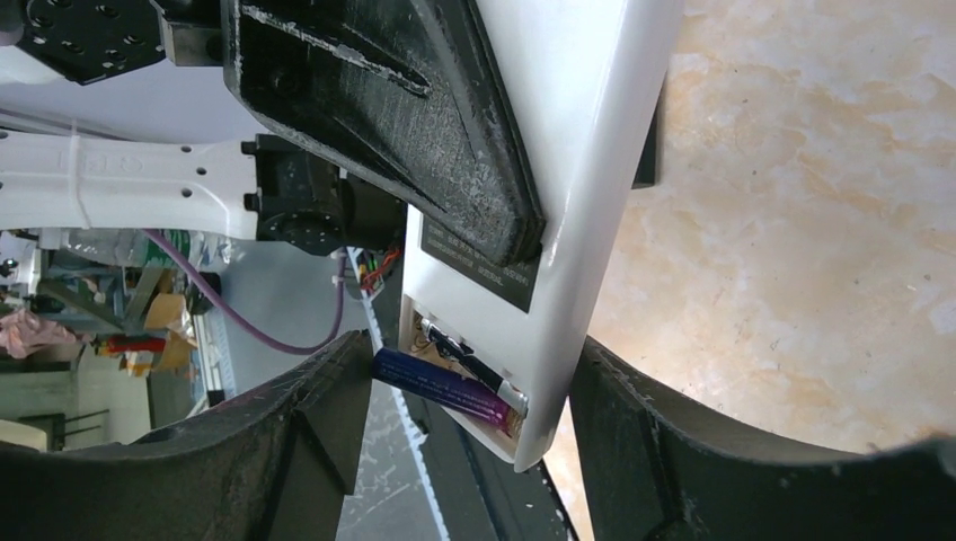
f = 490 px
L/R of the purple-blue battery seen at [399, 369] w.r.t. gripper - Left
